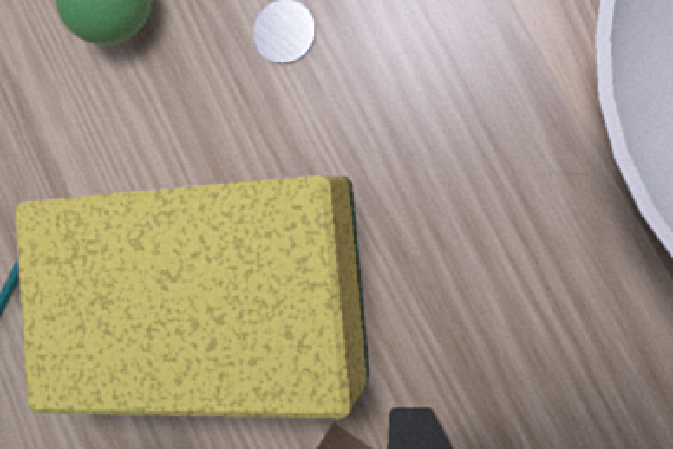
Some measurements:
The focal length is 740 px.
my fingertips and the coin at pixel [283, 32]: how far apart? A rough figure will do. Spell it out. Fourteen centimetres.
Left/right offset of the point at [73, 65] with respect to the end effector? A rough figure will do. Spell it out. Left five centimetres.
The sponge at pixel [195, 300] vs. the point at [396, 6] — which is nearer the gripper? The sponge at pixel [195, 300].
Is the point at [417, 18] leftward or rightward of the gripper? Right.
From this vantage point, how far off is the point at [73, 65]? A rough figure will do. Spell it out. Twenty-seven centimetres.
